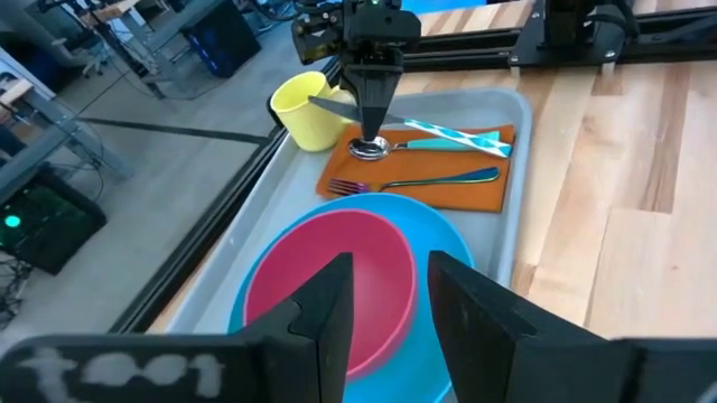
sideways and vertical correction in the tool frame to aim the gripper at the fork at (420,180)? Right: 5.8 cm, down: 6.3 cm
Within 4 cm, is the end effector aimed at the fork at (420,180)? No
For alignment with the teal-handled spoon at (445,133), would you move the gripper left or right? Right
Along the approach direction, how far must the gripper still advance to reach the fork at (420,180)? 31.3 cm
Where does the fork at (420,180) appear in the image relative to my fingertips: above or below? Above
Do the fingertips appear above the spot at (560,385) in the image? Yes
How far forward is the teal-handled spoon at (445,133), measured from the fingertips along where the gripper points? 34.3 cm
